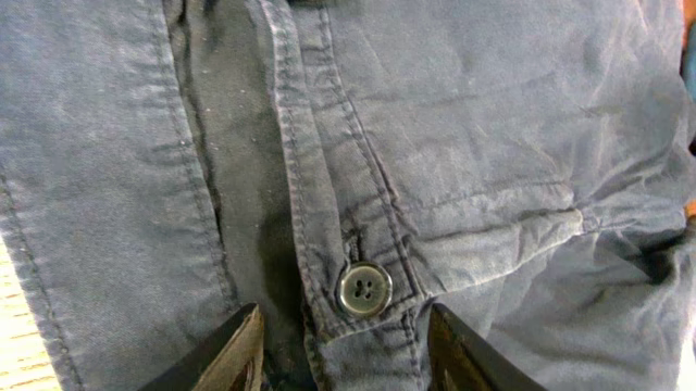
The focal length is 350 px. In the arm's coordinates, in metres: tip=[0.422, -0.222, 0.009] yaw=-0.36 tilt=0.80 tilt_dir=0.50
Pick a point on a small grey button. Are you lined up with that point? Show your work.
Small grey button: pixel (364, 290)
Where the gripper would land if lowered vertically: (323, 313)
Gap right in the picture ≈ 0.012 m
Gap up in the picture ≈ 0.007 m
Picture right, in the arm's axes = (cos(yaw), sin(yaw)) = (cos(-0.36), sin(-0.36)) = (0.936, -0.352)
Picture up, in the arm's axes = (-sin(yaw), cos(yaw)) = (0.352, 0.936)
Move = gap right × picture right + gap up × picture up = 0.012 × (0.936, -0.352) + 0.007 × (0.352, 0.936) = (0.014, 0.002) m
New position = tip + move = (0.422, -0.222) + (0.014, 0.002) = (0.436, -0.220) m
Length of the move = √(0.014² + 0.002²) = 0.014 m
Lined up (within 0.02 m)? 0.014 < 0.02, so yes
